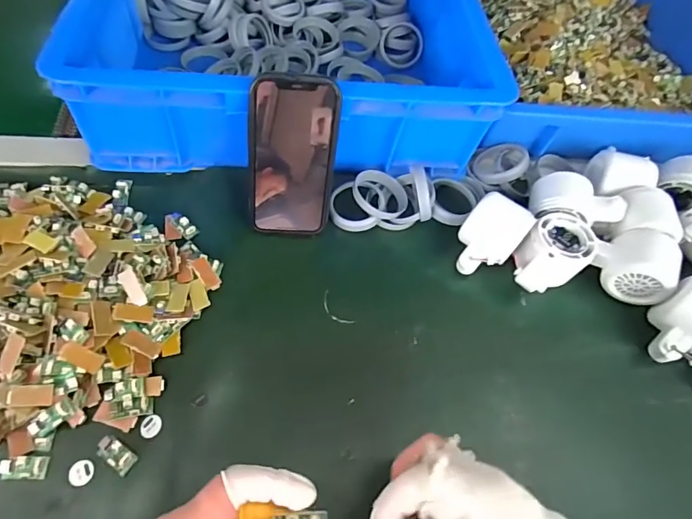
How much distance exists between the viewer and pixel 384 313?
0.417 m

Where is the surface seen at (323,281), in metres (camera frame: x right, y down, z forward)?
(-0.022, 0.021, 0.421)

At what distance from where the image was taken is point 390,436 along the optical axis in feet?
1.265

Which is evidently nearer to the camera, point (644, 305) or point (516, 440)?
point (516, 440)

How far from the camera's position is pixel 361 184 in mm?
475

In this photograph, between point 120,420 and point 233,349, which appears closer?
point 120,420

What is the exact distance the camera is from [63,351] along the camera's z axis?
32.8 cm

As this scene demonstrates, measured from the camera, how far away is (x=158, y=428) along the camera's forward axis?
32.7 cm

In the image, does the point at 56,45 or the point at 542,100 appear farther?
the point at 542,100

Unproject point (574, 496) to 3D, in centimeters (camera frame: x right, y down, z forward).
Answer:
(18.7, 19.6, 38.1)

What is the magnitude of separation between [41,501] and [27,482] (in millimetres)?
18

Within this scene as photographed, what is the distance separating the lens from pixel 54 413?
314mm

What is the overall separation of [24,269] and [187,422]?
7.44 inches

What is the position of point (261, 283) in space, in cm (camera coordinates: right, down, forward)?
(-8.0, 2.3, 40.7)

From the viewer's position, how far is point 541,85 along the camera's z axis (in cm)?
57.1

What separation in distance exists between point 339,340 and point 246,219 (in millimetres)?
151

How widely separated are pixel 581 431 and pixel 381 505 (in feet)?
0.812

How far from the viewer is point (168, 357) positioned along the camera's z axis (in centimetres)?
35.4

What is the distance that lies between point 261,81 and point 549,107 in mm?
351

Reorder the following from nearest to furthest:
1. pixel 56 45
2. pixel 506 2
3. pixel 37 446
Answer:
1. pixel 37 446
2. pixel 56 45
3. pixel 506 2

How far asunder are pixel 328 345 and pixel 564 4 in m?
0.620

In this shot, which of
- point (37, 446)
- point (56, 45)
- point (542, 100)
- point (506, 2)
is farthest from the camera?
point (506, 2)

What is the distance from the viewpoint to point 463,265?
1.429ft
